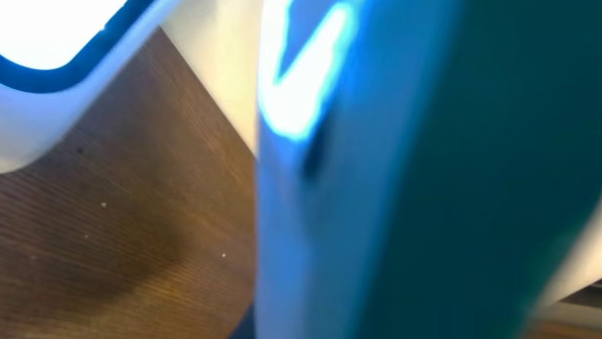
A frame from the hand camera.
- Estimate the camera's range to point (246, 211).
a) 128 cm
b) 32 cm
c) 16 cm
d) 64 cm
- b
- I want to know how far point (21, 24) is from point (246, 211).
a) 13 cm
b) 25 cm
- b
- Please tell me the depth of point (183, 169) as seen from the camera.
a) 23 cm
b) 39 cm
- a
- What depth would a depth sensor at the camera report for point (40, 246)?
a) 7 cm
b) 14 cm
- b
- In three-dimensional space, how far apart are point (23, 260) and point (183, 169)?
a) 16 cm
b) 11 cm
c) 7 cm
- b
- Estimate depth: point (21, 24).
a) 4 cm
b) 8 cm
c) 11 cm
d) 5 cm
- b
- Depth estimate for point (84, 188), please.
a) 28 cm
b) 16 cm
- b
